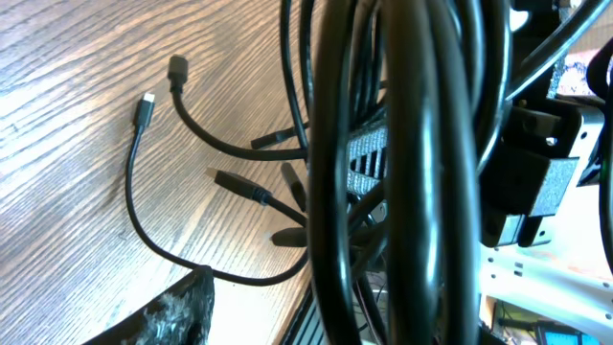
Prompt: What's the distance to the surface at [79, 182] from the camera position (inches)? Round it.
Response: 9

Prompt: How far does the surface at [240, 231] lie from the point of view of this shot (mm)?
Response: 351

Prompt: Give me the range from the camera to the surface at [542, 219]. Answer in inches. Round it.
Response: 5

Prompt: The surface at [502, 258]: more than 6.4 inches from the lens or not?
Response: yes

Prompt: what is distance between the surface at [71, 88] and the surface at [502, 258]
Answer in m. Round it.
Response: 0.46

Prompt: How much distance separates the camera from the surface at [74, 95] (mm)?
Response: 235

